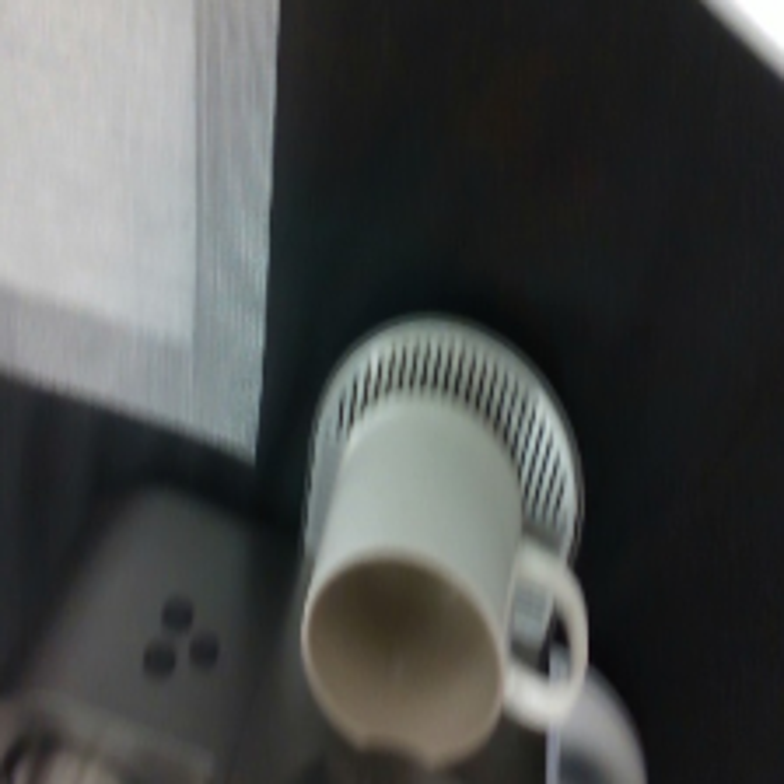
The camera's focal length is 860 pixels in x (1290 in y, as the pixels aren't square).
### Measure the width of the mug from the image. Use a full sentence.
To fit around the mug, the fingers should spread 11.0 cm.

